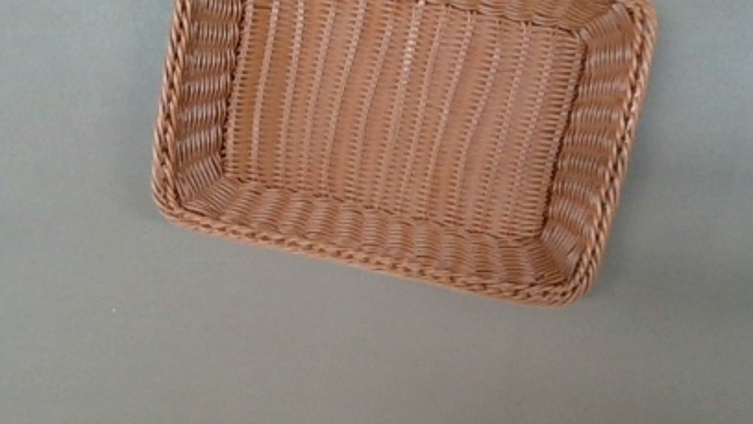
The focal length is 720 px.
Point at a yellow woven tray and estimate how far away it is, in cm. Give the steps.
Pixel: (395, 100)
Edge pixels: (169, 51), (628, 153)
Size in pixels = √((628 - 169)² + (153 - 51)²) = 470 px
Real size ≈ 34.3 cm
Depth = focal length × real size / size in pixels = 720 × 34.3 / 470 = 52.5 cm
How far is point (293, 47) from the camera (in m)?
0.58
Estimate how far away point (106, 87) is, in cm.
59.3
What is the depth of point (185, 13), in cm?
52.0
